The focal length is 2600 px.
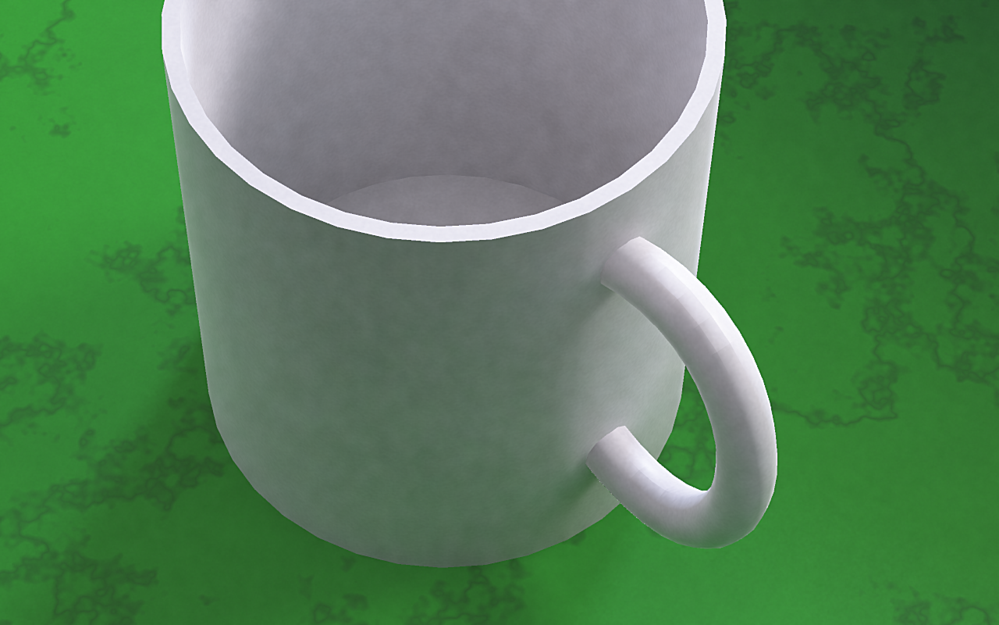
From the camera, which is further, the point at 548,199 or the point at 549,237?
the point at 548,199

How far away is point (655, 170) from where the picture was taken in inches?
15.94

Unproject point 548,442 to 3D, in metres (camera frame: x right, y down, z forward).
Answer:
(0.008, 0.022, 0.448)

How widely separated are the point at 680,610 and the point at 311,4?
12.8cm

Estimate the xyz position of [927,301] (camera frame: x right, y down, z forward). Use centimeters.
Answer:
(8.4, -0.2, 51.2)

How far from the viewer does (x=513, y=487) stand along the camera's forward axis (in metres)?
0.456

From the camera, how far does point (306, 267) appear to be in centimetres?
41.0

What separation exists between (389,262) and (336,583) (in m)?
0.093

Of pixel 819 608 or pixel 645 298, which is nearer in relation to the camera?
pixel 645 298

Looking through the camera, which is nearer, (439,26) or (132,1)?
(439,26)

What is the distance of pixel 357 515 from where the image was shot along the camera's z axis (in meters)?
0.465

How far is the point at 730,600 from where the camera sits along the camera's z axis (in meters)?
0.472

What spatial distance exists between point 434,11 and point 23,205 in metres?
0.098

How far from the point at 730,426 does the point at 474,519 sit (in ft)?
0.228

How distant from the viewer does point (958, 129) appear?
53.8cm

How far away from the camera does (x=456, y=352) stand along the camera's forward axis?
420mm

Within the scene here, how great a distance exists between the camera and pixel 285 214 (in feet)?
1.317

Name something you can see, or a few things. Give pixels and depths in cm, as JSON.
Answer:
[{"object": "mug", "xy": [463, 327], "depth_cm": 41.4}]
